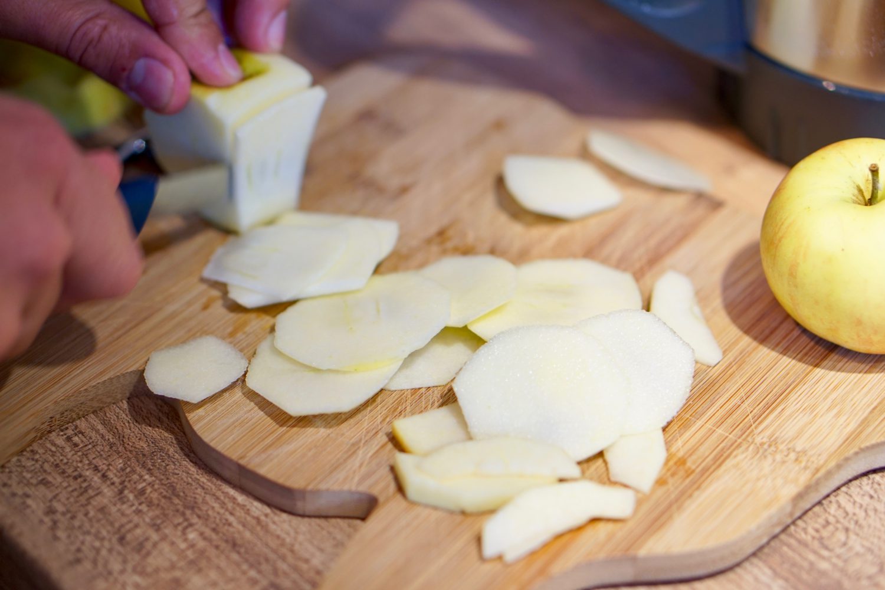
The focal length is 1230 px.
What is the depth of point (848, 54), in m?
0.408
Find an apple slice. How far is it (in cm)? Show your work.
Position in the image: (364, 324)
Opposite edges: (277, 345), (449, 302)
Span in the image = sqrt((449 - 277)**2 + (345 - 302)**2) = 177 px
True span ~ 5.6 cm
Distance = focal length * true span / span in the image = 1230 * 5.6 / 177 = 38.9 cm
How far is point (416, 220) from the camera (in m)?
0.449
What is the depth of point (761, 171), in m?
0.473
